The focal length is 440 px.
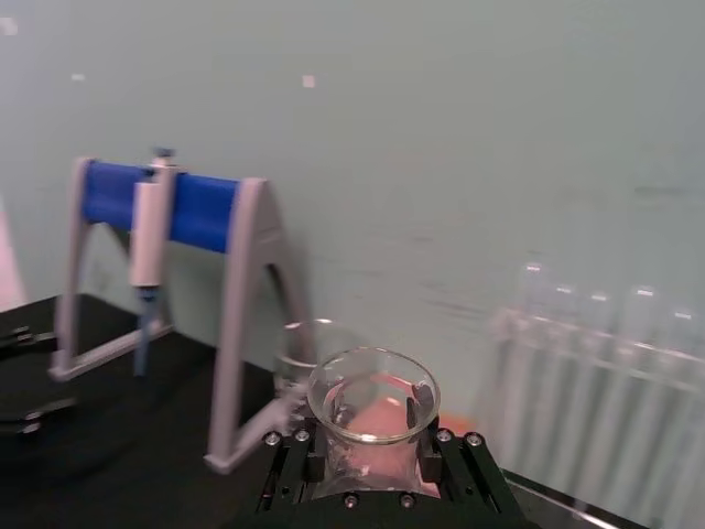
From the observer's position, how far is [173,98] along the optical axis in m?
0.547

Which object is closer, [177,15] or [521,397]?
[521,397]

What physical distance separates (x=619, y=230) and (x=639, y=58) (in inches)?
4.65

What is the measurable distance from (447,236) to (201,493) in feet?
1.079

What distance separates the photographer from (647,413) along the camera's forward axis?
343 millimetres

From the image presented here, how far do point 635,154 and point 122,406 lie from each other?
56.8 centimetres

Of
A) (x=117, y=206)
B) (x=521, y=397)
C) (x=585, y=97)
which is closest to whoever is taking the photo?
(x=585, y=97)

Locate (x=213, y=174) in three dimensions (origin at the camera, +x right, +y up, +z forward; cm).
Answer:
(-17.3, 11.4, 54.7)

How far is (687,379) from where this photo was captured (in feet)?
1.047

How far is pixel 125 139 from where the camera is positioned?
626 mm

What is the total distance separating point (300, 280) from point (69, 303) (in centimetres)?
29.7

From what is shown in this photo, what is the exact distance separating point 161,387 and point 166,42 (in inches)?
16.85

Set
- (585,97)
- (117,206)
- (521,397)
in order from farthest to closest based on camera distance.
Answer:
(117,206)
(521,397)
(585,97)

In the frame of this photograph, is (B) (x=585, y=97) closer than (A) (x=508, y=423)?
Yes

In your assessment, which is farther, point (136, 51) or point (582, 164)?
point (136, 51)

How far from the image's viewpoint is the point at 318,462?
13.5 cm

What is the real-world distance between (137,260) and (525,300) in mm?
368

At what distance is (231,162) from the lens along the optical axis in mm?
523

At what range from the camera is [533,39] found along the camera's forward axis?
0.317m

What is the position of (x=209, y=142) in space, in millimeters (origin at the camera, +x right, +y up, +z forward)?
(-173, 151, 533)

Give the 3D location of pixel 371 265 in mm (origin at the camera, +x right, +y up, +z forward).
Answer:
(23, 0, 455)

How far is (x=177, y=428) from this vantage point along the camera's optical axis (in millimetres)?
477

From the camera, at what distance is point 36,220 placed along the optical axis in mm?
860
